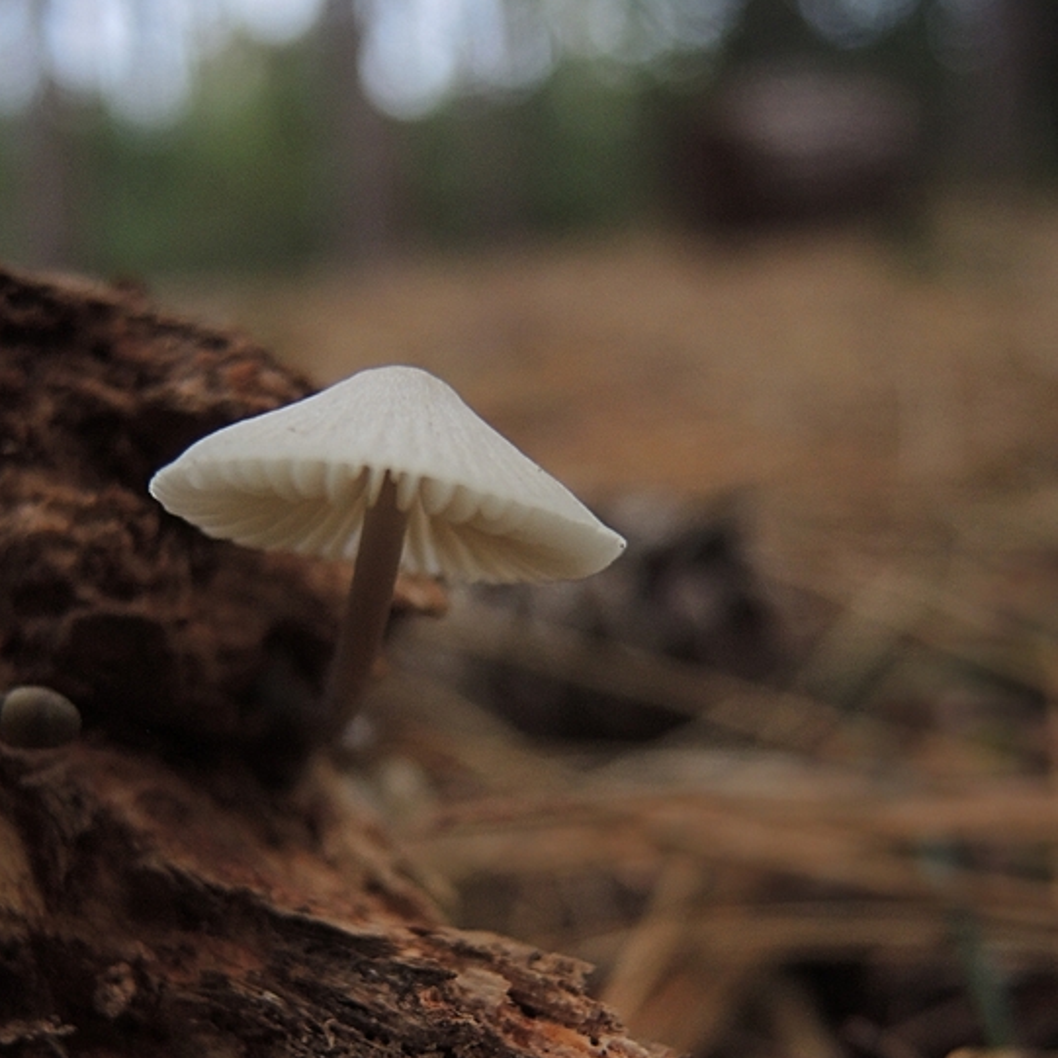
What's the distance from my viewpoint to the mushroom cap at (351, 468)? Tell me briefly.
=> 7.6 centimetres or so.
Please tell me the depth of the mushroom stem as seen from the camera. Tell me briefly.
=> 8.2 centimetres from the camera.
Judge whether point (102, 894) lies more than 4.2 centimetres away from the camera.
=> yep
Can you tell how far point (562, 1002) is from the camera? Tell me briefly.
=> About 7.4 centimetres.
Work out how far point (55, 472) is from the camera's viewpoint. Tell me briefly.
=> Estimated at 8.5 centimetres.
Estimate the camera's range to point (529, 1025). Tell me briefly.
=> Approximately 7.2 centimetres.
